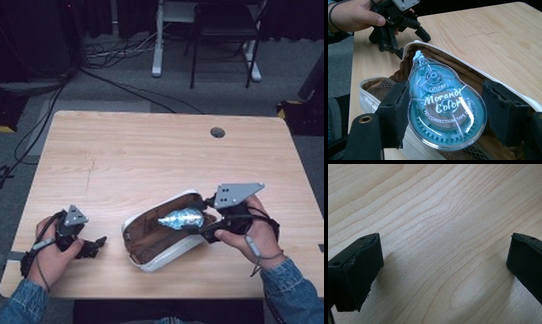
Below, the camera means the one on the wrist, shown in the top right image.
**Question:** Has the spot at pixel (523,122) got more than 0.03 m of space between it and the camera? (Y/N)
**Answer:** Y

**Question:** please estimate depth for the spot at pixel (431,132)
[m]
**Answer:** around 0.082 m

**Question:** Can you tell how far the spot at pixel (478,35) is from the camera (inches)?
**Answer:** around 15.7 in

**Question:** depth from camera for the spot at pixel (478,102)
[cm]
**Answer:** around 9.0 cm

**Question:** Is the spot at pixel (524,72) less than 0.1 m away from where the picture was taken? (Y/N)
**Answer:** N

